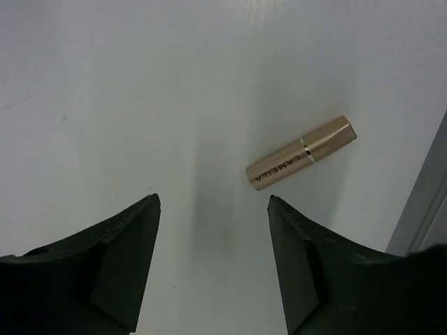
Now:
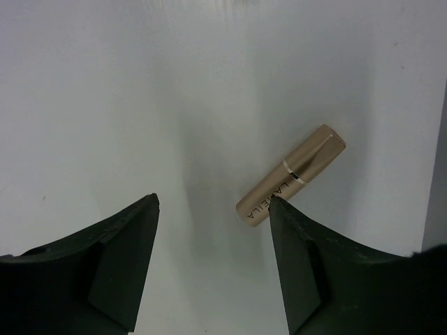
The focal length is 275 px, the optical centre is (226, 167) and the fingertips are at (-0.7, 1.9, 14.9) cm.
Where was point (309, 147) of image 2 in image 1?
[326, 132]
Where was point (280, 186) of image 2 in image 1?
[292, 158]
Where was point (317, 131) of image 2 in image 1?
[336, 120]
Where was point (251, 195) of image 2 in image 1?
[262, 162]
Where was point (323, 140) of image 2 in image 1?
[340, 128]
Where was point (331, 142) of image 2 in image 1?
[345, 131]
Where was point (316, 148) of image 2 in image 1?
[332, 134]
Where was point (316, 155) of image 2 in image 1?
[329, 139]
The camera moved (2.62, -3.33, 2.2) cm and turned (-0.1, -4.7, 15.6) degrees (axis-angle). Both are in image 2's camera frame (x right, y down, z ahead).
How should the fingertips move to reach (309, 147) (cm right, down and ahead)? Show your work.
Match in image 1: (326, 132)
Lens distortion: small
Without the rotation = (326, 132) rotated by (0.1, 4.7, -15.6) degrees = (338, 101)
Disparity in y = 101 - 147 = -46 px
Pixels from centre = 101 - 167 = -66 px
Depth = (focal length * move down - pixels from centre * move ahead) / disparity = (275 * (-3.33) - (-66) * 2.2) / (-46) = (-915.75 - (-145.2)) / (-46) = -770.55 / (-46) = 16.8 cm
Right of the camera = (x - centre x) * depth / focal length = (309 - 226) * 16.8 / 275 = 5.1 cm
Down from the camera = (y - centre y) * depth / focal length = (147 - 167) * 16.8 / 275 = -1.2 cm
Offset = (right, down, depth) - fingertips = (5.1, -1.2, 16.8) - (-0.7, 1.9, 14.9) = (5.8, -3.1, 1.9) cm
If I closed now, would that point be between the fingertips? no
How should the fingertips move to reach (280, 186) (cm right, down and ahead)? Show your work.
Match in image 1: (292, 158)
Lens distortion: small
Without the rotation = (292, 158) rotated by (0.1, 4.7, -15.6) degrees = (311, 136)
Disparity in y = 136 - 186 = -50 px
Pixels from centre = 136 - 167 = -31 px
Depth = (focal length * move down - pixels from centre * move ahead) / disparity = (275 * (-3.33) - (-31) * 2.2) / (-50) = (-915.75 - (-68.2)) / (-50) = -847.55 / (-50) = 17.0 cm
Right of the camera = (x - centre x) * depth / focal length = (280 - 226) * 17.0 / 275 = 3.3 cm
Down from the camera = (y - centre y) * depth / focal length = (186 - 167) * 17.0 / 275 = 1.2 cm
Offset = (right, down, depth) - fingertips = (3.3, 1.2, 17.0) - (-0.7, 1.9, 14.9) = (4.0, -0.7, 2.1) cm
If I closed now, would that point be between the fingertips? no
